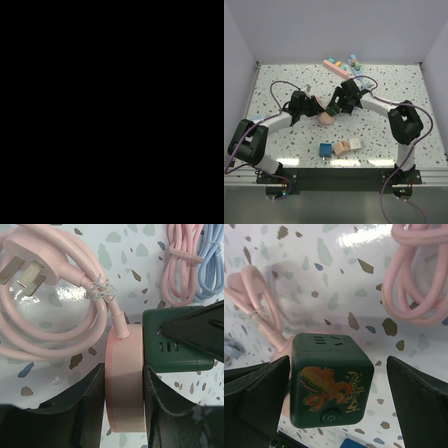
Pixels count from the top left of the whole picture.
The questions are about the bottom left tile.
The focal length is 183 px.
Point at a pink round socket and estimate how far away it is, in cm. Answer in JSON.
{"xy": [124, 364], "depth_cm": 13.4}
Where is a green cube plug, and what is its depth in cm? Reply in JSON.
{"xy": [169, 340], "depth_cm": 14.9}
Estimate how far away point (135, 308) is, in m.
0.23
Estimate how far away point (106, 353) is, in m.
0.14
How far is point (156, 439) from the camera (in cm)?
7.3
